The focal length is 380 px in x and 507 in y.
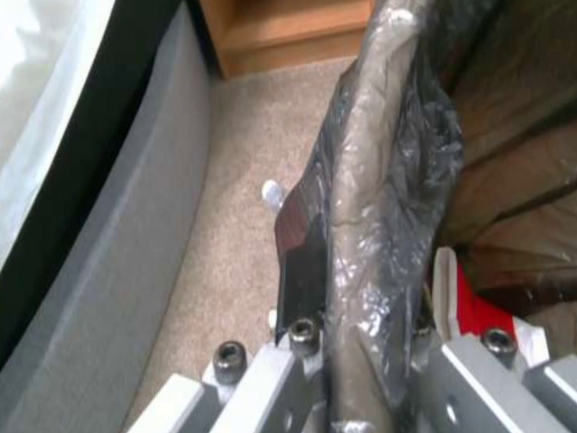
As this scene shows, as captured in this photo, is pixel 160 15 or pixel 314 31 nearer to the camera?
pixel 160 15

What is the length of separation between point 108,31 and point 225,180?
0.310 metres

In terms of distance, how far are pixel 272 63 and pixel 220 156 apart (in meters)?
0.268

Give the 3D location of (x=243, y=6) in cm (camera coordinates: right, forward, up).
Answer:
(-12.5, 110.4, 45.0)

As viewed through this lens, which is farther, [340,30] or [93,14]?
[340,30]

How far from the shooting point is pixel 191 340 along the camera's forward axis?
2.155 feet

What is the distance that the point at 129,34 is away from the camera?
70.6 cm

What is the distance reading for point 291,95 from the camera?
95.4 cm

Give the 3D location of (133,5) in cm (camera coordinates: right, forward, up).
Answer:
(-28.4, 71.9, 29.2)

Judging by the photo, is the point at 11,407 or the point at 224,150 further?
the point at 224,150

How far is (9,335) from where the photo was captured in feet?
1.571

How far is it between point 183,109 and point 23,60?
0.380m

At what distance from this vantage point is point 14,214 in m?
0.431

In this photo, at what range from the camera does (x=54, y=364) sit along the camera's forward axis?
49.4cm

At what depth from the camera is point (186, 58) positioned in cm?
87.0

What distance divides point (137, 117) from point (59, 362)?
34.2cm

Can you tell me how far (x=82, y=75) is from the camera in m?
0.493
